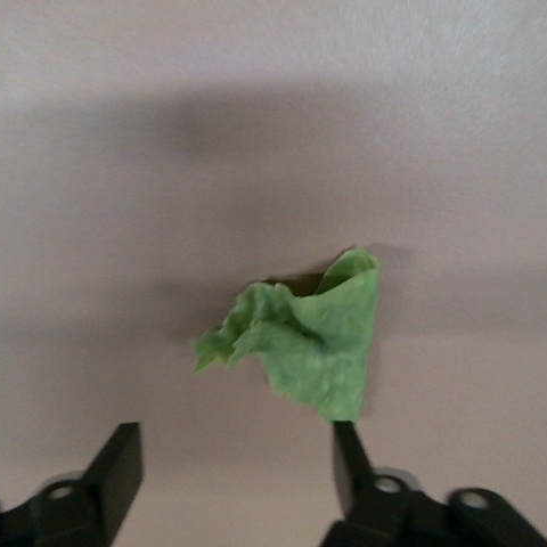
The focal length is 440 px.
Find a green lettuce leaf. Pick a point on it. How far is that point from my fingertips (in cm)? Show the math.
Where the fingertips would meet: at (237, 435), depth ≈ 16.4 cm
Green lettuce leaf: at (310, 341), depth ≈ 23.8 cm
Ahead = object depth - fingertip depth = 23.8 - 16.4 = 7.4 cm
Right of the fingertips ≈ 3.5 cm
Down from the fingertips ≈ -2.4 cm
Straight-line distance = √(ahead² + right² + down²) = √(7.4² + 3.5² + (-2.4)²) = 8.5 cm
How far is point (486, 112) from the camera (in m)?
0.191
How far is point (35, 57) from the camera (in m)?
0.210
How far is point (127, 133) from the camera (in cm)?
21.9
